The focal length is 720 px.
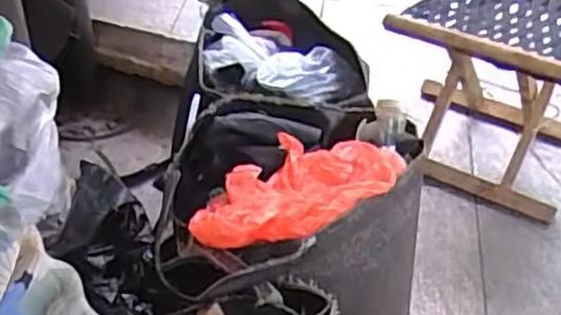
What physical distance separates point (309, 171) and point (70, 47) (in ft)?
2.392

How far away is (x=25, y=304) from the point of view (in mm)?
330

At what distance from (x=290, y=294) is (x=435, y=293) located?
1.238ft

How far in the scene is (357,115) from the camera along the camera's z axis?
986 mm

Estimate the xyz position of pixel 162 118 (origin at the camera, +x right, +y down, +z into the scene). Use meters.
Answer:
(-0.227, -0.073, 1.397)

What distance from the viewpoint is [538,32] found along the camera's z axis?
1161 millimetres

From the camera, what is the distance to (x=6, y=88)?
78.3 cm

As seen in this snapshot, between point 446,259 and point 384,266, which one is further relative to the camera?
point 446,259

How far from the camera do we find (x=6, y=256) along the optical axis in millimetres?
320

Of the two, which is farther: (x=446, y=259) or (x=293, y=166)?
(x=446, y=259)

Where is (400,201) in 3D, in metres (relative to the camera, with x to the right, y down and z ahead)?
(0.139, 0.052, 0.828)

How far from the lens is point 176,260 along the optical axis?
0.722 metres

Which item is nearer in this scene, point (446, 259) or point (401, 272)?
point (401, 272)

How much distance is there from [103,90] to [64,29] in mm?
180

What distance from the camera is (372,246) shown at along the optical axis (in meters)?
0.808

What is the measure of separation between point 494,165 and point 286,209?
0.637 metres

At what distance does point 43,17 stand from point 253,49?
376mm

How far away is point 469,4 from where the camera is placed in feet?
4.015

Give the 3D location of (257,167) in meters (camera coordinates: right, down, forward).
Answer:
(-0.026, 0.013, 0.834)

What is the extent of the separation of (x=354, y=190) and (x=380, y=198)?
0.101ft

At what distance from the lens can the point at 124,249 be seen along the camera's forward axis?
0.701 metres
